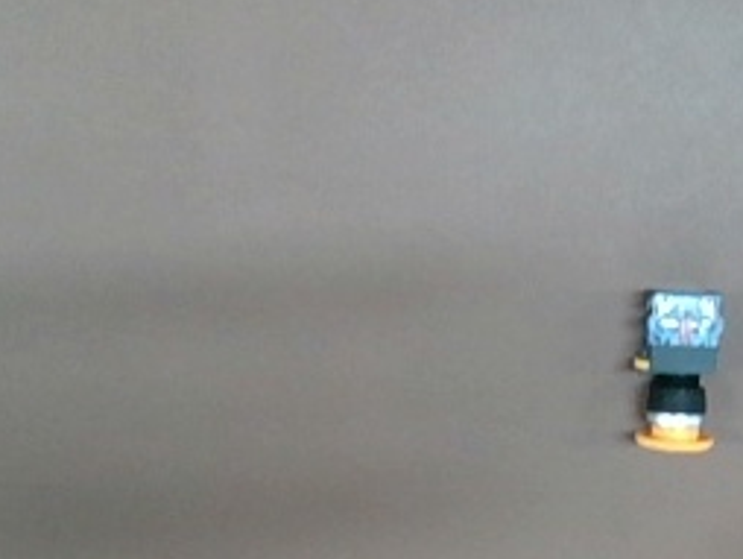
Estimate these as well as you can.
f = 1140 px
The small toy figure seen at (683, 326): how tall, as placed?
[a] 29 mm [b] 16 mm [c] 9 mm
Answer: a
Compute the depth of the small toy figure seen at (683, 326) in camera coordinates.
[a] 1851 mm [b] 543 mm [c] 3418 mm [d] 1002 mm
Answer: b
